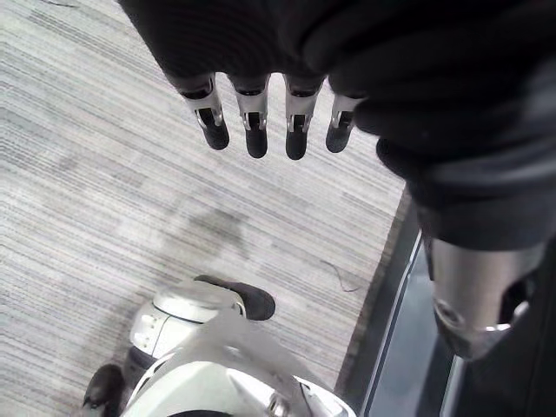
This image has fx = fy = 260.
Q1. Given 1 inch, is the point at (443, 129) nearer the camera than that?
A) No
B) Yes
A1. A) No

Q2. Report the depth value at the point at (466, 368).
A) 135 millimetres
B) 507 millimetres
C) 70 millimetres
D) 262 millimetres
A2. B) 507 millimetres

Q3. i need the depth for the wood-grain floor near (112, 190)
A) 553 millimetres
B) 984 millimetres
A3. A) 553 millimetres

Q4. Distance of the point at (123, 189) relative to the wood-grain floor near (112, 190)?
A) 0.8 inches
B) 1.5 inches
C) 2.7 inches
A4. A) 0.8 inches

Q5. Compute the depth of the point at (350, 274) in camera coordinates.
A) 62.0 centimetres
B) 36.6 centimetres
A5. A) 62.0 centimetres

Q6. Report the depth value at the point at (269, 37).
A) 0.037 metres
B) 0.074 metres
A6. B) 0.074 metres

